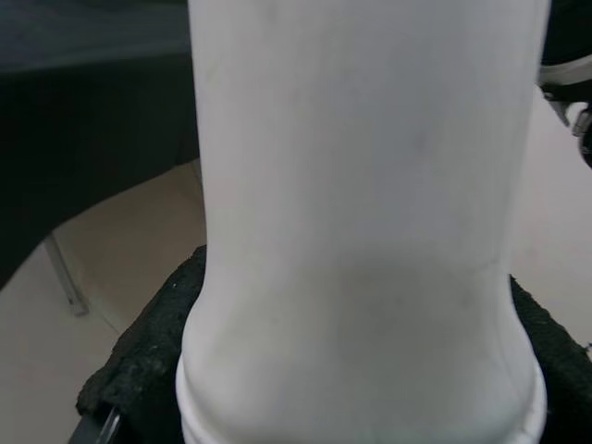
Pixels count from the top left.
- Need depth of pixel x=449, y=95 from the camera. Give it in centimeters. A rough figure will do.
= 5
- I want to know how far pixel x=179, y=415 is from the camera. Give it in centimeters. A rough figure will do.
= 6
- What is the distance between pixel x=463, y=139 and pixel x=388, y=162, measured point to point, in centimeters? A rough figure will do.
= 1
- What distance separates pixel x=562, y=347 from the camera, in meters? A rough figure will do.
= 0.06
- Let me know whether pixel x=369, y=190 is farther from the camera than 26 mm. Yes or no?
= Yes
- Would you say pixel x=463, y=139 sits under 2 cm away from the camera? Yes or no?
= No
